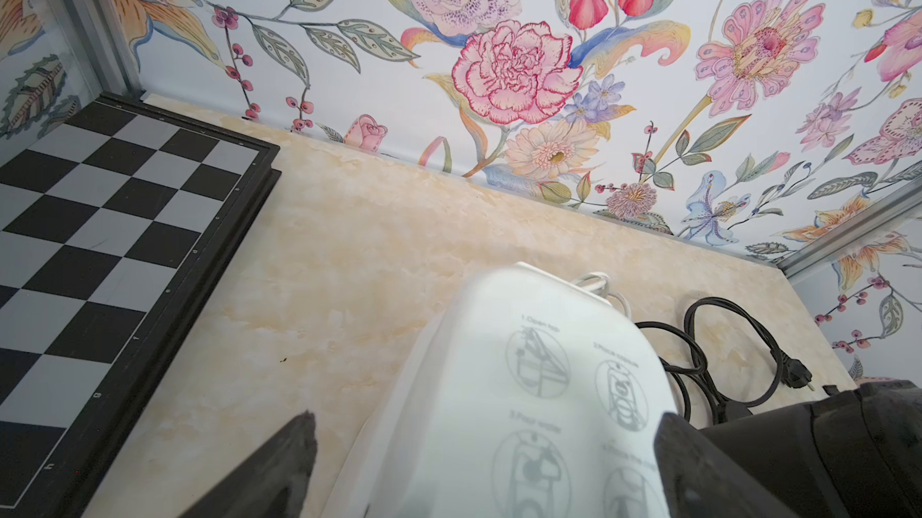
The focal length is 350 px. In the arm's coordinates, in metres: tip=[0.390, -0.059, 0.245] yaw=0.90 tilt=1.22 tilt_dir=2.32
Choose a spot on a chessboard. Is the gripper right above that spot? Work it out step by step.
Chessboard: pixel (129, 200)
Spot straight below the gripper: (488, 435)
Gap right in the picture ≈ -0.239 m
Gap up in the picture ≈ 0.187 m
Picture right, in the arm's axes = (cos(yaw), sin(yaw)) = (cos(0.90), sin(0.90)) = (0.622, 0.783)
Picture up, in the arm's axes = (-sin(yaw), cos(yaw)) = (-0.783, 0.622)
Move = gap right · picture right + gap up · picture up = -0.239 · (0.622, 0.783) + 0.187 · (-0.783, 0.622) = (-0.295, -0.071) m
New position = tip + move = (0.390, -0.059) + (-0.295, -0.071) = (0.095, -0.130) m
Distance to move = √((-0.295)² + (-0.071)²) = 0.303 m
Lined up (within 0.02 m)? 0.303 ≥ 0.02, so no
